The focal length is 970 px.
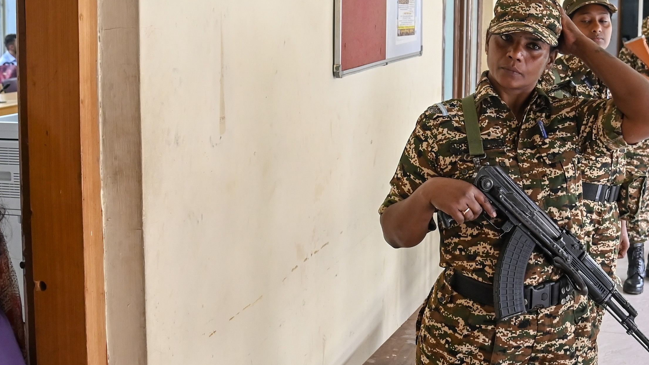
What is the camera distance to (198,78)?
2059 mm

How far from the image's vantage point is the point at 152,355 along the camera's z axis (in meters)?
1.91

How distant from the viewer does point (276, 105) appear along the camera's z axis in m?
2.51

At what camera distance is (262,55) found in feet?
7.84

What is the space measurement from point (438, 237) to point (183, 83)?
324cm

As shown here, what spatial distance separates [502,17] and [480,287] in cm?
58

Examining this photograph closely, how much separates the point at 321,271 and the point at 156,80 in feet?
4.17

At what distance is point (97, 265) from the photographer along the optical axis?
5.96ft

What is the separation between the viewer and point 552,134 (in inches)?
83.5

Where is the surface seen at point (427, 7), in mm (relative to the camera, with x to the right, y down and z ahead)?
(453, -774, 4366)

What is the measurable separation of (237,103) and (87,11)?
600mm

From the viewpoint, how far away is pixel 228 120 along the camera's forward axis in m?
2.23

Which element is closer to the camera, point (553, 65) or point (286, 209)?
point (286, 209)

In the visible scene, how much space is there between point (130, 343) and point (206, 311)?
31 centimetres

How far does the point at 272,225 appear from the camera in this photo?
2548 mm

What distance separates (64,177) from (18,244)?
89cm

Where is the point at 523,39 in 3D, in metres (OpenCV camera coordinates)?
(0.41, -0.30, 2.07)

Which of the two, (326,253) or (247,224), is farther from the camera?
(326,253)

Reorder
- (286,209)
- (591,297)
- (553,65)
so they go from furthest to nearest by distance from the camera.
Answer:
(553,65), (286,209), (591,297)

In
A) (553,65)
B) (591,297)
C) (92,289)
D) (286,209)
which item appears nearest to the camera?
(92,289)

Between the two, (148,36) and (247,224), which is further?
(247,224)

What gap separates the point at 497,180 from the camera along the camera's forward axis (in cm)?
200

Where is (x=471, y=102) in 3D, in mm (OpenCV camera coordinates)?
(316, -174, 2141)
